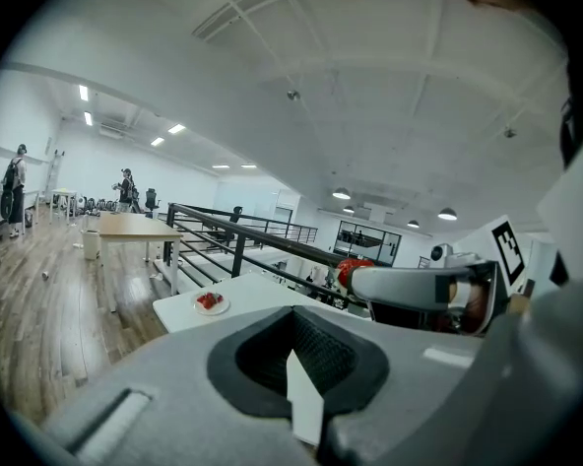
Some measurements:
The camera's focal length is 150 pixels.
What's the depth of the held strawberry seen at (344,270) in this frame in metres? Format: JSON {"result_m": 0.12}
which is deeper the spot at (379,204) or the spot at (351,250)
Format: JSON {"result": "spot at (351,250)"}
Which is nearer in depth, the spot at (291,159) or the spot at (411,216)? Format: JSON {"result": "spot at (291,159)"}
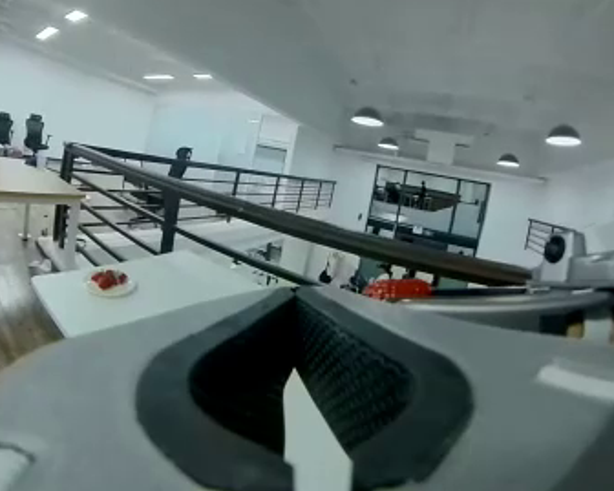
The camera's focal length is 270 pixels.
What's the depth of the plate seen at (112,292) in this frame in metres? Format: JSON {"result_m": 0.69}
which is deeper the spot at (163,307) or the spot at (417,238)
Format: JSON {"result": "spot at (417,238)"}
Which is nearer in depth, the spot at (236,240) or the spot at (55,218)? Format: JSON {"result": "spot at (55,218)"}
